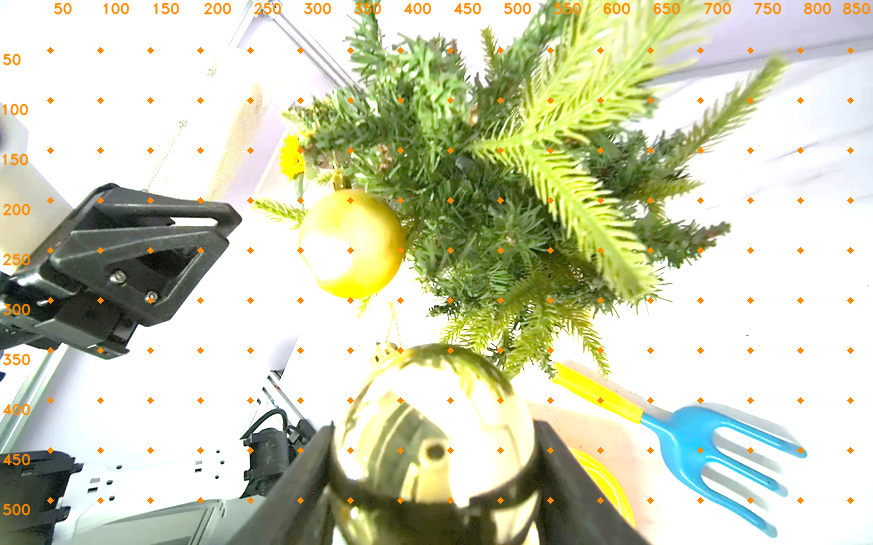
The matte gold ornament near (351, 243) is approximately 5.6 cm in width.
